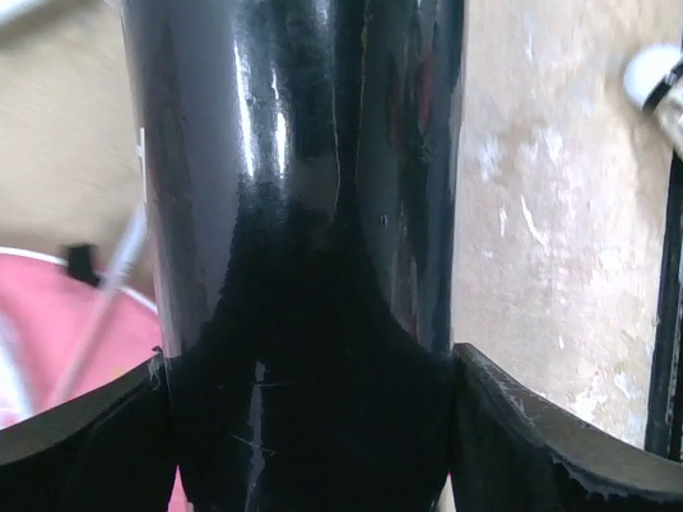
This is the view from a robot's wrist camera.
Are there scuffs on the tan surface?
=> Yes, the tan surface has pale scuffs and scratches.
Which object, the surface at <33, 218> or the surface at <136, 451>, has more distance to the camera? Reply in plain English.
=> the surface at <33, 218>
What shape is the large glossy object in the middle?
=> It looks cylindrical, like a thick tube.
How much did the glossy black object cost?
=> I can't tell its price from the photo.
Camera-to-tube at <294, 143> range? Reply in plain English.
=> Somewhere near 8.6 centimeters.
What is the distance between the camera and the surface at <343, 269>? Reply in plain English.
=> The depth is 9.2 centimeters.
Tell me if the surface at <370, 194> is farther away than the surface at <33, 102>.
=> No.
